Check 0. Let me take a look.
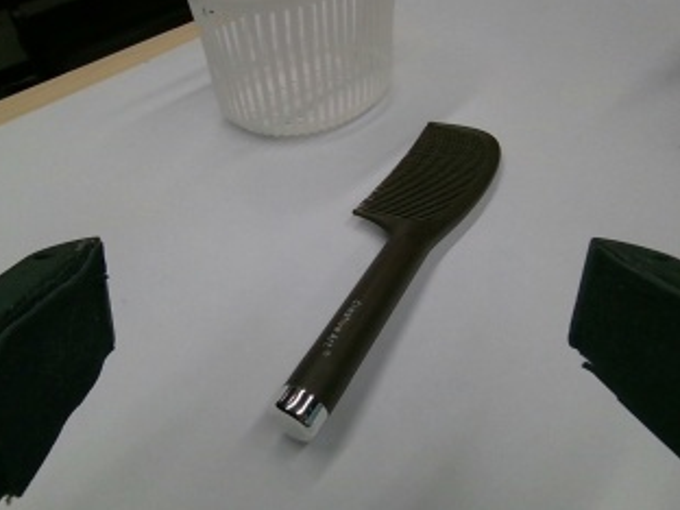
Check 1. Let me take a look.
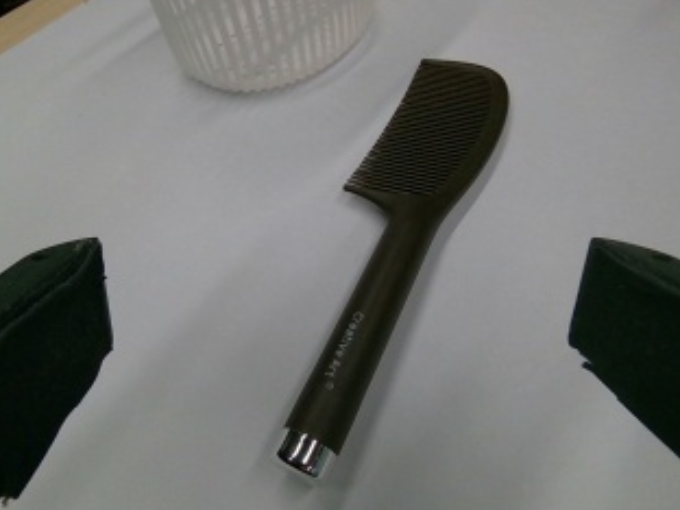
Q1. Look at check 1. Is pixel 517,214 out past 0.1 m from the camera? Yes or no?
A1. Yes.

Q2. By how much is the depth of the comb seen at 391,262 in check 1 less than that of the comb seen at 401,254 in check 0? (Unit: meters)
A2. 0.035 m.

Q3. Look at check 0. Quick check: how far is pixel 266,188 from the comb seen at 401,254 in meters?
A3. Approx. 0.096 m.

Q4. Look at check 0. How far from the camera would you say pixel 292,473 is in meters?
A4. Approx. 0.153 m.

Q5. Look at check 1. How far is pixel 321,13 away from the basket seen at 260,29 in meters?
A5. Approx. 0.034 m.

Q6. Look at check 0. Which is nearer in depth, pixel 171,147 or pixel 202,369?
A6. Pixel 202,369.

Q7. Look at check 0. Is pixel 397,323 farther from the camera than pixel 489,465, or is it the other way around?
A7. Pixel 397,323.

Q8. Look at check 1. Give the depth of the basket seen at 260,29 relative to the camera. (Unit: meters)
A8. Approx. 0.220 m.

